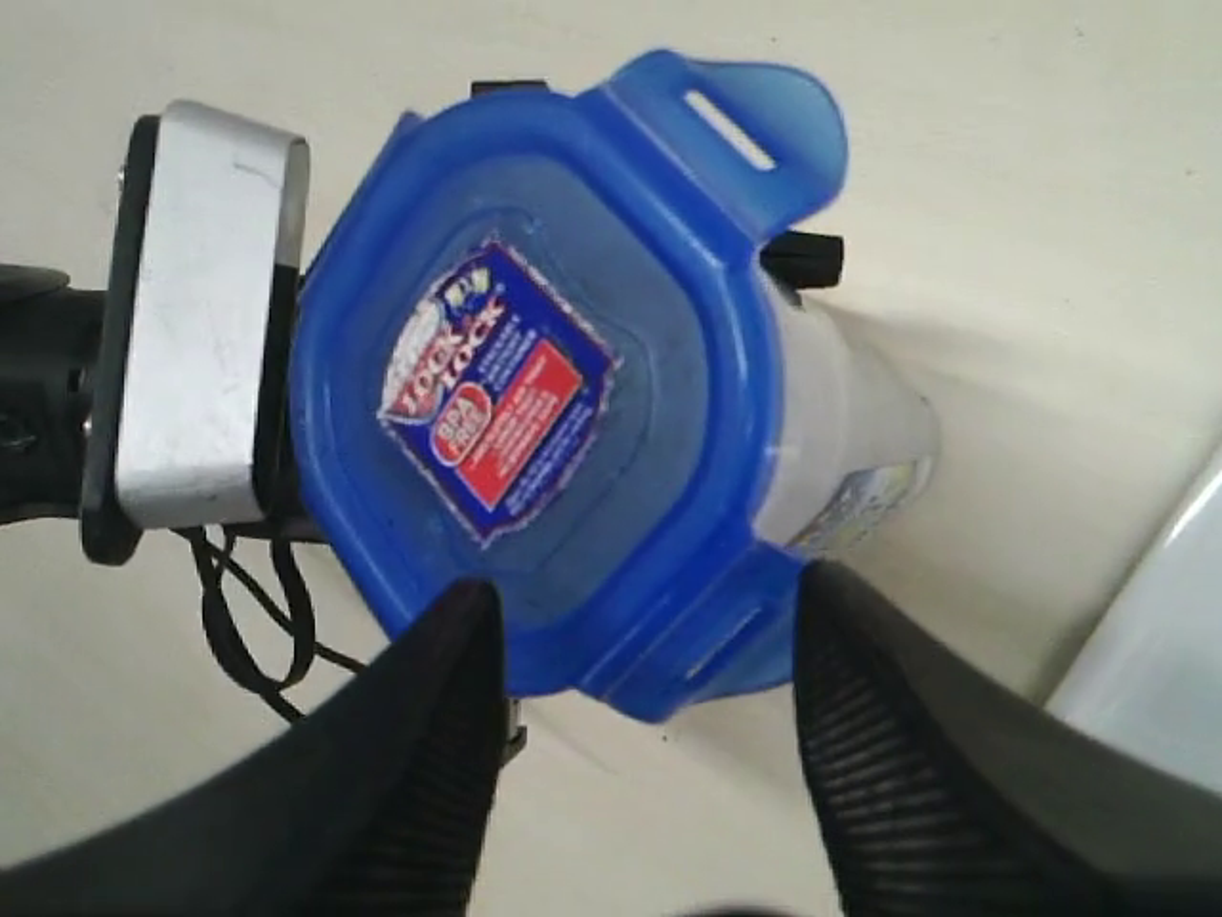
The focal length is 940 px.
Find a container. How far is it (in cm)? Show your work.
Location: (562, 396)
Edge pixels: (508, 91), (691, 702)
Span in pixels = √((691 - 508)² + (702 - 91)²) = 638 px
Actual span ≈ 8.9 cm
Depth = focal length × actual span / span in pixels = 940 × 8.9 / 638 = 13.1 cm
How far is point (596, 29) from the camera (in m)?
0.362
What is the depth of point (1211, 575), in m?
0.250
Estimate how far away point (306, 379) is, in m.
0.147
